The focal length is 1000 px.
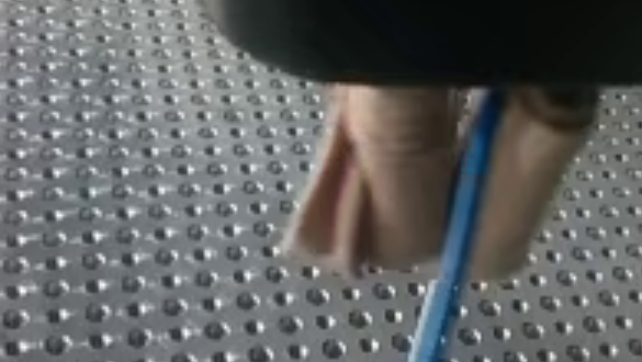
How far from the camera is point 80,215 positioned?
16.71 inches

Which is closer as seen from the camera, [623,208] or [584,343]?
[584,343]

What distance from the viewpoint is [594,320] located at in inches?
16.25

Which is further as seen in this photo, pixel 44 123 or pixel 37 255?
pixel 44 123

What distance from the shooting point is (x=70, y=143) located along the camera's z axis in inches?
18.12

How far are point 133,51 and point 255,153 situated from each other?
0.10 m

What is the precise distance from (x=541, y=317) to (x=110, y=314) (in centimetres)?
17.2

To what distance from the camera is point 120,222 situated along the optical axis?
422 mm

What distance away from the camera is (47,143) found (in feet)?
1.50

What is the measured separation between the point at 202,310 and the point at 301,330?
3.9cm

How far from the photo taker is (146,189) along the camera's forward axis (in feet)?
1.45

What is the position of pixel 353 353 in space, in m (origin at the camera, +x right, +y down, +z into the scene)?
(0.013, 0.066, 0.379)

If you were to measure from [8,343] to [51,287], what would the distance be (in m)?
0.03

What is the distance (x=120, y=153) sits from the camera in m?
0.46

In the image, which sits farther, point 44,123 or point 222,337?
point 44,123

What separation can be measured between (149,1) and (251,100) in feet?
0.35

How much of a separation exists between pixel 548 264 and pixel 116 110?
0.21 metres

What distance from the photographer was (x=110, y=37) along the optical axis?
53.4cm

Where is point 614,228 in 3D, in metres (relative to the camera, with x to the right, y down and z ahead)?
(0.138, 0.023, 0.463)

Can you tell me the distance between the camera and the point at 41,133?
18.24 inches

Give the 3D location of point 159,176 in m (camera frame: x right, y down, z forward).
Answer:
(-0.071, -0.002, 0.451)
